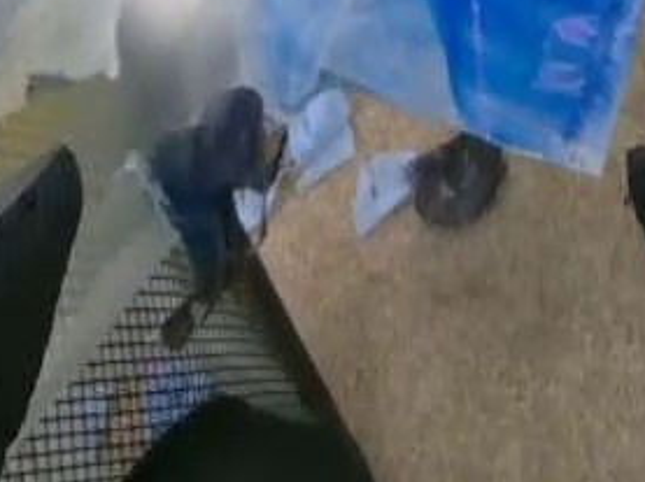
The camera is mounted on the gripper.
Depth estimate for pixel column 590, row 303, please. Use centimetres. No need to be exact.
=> Approximately 38 cm.
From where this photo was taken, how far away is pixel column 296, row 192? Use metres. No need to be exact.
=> Roughly 0.52 m from the viewpoint.
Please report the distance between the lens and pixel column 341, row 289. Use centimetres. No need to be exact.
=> I'd say 46 cm.
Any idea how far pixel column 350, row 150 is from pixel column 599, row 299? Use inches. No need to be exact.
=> Just about 8 in.
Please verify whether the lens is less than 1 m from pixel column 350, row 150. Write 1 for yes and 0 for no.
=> 1
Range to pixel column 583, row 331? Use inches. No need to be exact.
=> Close to 15 in.
